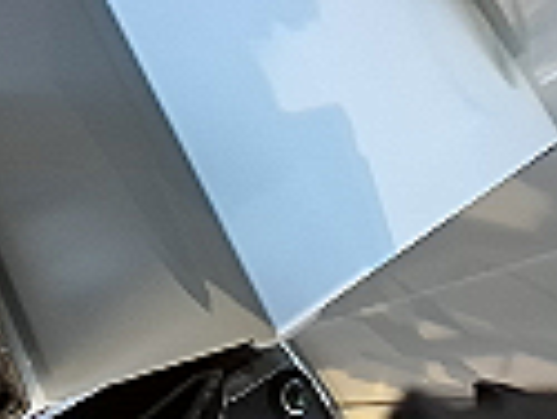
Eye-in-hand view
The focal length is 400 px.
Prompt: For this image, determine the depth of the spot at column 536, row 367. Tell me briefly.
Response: Depth: 0.525 metres.

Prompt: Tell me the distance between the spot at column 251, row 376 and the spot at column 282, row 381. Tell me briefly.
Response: They're about 0.058 metres apart.

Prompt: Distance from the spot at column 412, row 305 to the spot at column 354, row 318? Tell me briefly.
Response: Around 0.125 metres.

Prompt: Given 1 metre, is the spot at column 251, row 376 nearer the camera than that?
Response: yes

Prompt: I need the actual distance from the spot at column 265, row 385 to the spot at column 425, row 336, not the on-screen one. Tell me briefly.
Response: My estimate is 0.283 metres.

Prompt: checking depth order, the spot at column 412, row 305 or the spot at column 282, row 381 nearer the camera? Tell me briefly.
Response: Pretty sure it's the spot at column 412, row 305.

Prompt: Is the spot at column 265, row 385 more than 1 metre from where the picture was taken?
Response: no

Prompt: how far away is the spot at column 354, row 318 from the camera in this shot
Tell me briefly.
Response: The depth is 0.695 metres.

